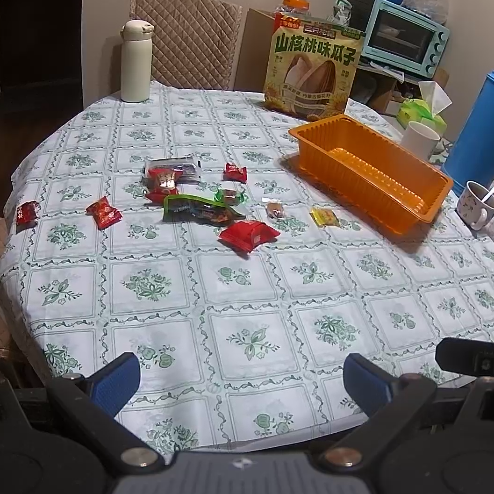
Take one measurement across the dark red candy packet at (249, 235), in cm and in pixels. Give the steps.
Actual span ≈ 3.8 cm
Edge pixels: (241, 220), (255, 247)
Apparent span = √((255 − 241)² + (247 − 220)²) = 30 px
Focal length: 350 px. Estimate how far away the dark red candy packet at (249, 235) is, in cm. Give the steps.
Distance = focal length × actual span ÷ apparent span = 350 × 3.8 ÷ 30 = 44.3 cm
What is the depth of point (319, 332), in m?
0.381
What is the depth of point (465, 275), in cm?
49.4
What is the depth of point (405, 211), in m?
0.486
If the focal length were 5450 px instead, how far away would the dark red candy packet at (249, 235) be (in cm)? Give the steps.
Distance = focal length × actual span ÷ apparent span = 5450 × 3.8 ÷ 30 = 690.3 cm
